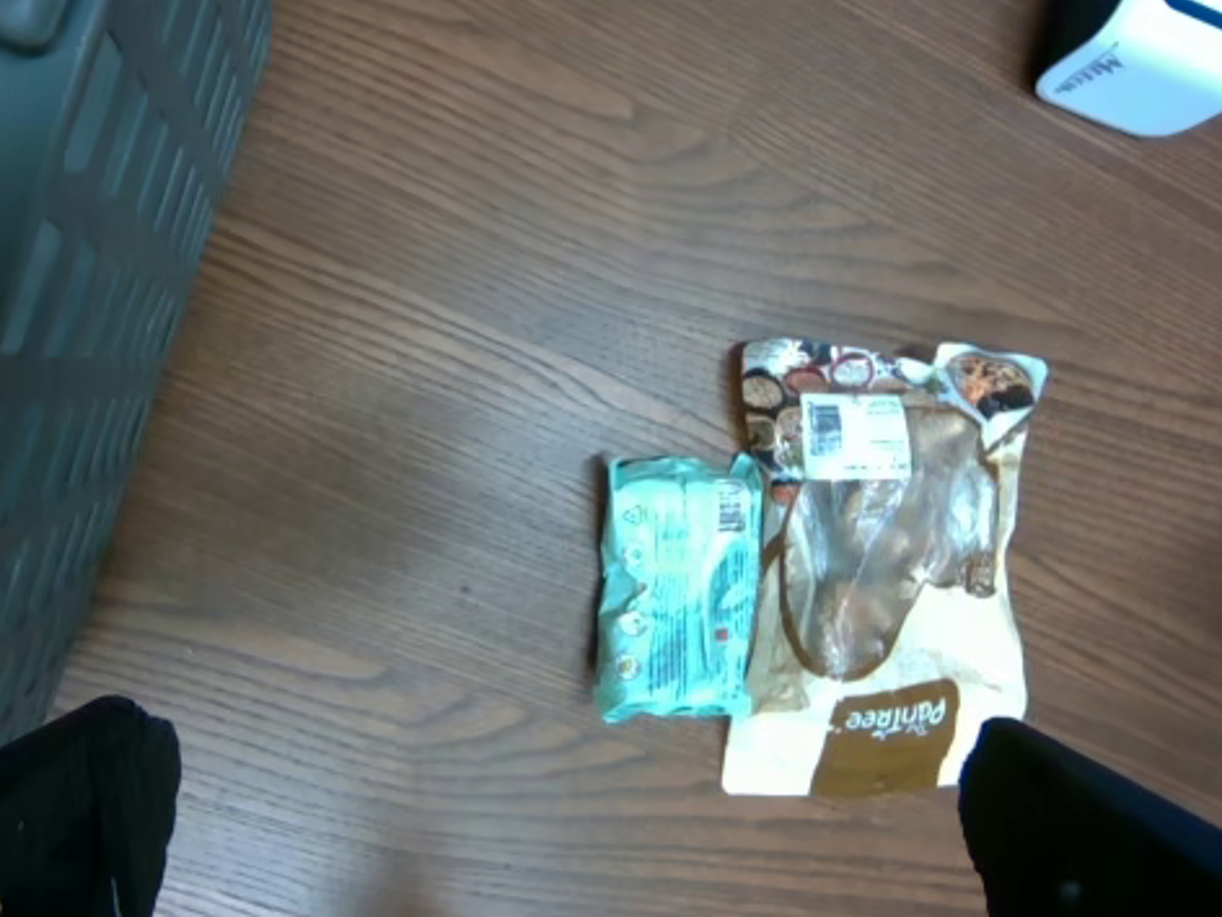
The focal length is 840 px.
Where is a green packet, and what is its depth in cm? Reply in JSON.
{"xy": [684, 506], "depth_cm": 38.1}
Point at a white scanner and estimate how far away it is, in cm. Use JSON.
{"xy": [1163, 50], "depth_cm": 37.9}
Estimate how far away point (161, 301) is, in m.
0.281
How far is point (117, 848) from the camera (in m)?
0.088
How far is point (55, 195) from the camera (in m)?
0.149
